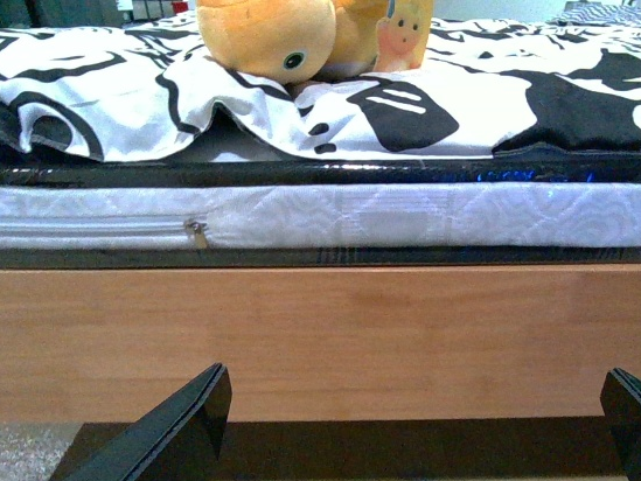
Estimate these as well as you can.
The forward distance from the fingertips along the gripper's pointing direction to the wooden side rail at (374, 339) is 22.3 cm.
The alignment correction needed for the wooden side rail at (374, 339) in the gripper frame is 0.7 cm to the left and 15.2 cm down.
